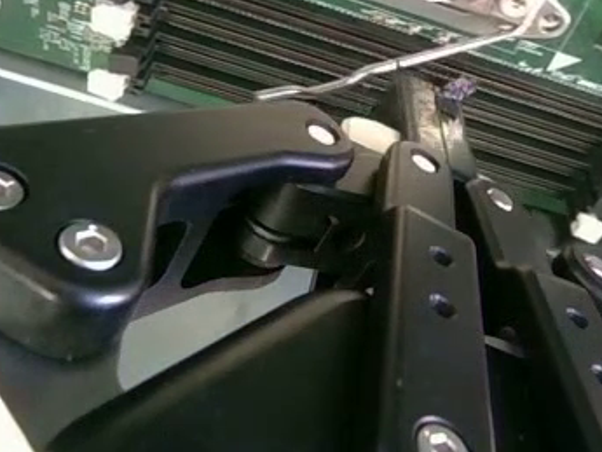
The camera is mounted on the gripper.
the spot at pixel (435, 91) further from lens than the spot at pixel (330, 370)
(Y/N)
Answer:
Y
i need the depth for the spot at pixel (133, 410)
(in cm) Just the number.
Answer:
6.5
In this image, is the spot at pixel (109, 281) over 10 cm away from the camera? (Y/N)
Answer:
N
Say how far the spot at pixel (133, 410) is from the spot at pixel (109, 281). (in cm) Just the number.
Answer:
1.4
